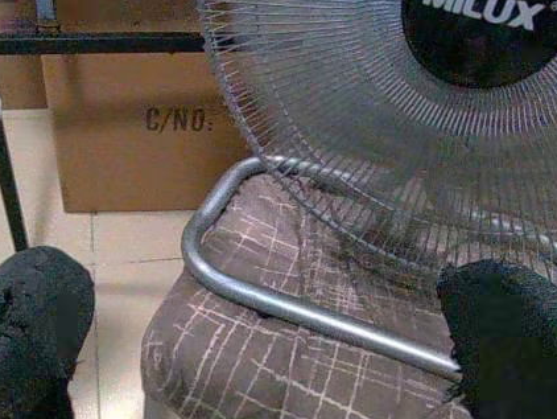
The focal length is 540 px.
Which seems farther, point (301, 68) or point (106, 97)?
point (106, 97)

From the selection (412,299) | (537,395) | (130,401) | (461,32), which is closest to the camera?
(537,395)

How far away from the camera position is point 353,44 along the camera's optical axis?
354 millimetres

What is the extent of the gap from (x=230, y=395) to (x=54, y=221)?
773mm

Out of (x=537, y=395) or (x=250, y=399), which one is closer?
(x=537, y=395)

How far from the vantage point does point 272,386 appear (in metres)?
0.465

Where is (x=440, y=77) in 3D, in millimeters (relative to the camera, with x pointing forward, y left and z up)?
(324, -93, 76)

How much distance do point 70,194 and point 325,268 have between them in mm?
712

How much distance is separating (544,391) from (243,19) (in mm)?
368

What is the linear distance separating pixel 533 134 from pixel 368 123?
0.100m

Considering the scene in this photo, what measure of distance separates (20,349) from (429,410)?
1.476ft

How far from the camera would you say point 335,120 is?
392 mm

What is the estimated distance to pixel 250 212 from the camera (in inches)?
24.20

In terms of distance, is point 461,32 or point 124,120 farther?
point 124,120

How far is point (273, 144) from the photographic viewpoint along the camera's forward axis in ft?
1.520

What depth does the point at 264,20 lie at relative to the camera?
0.387 metres

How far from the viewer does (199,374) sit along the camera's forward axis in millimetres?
471

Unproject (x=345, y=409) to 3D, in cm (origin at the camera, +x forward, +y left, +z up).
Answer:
(45.7, -5.6, -16.9)

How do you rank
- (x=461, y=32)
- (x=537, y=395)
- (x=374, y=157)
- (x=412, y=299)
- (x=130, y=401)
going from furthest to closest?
1. (x=130, y=401)
2. (x=412, y=299)
3. (x=374, y=157)
4. (x=461, y=32)
5. (x=537, y=395)

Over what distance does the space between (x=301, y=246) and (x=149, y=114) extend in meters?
0.517

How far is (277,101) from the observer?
16.48 inches

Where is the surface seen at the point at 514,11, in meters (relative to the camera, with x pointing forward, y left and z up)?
(0.294, -0.121, 0.102)

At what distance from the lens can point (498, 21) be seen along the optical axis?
298 millimetres
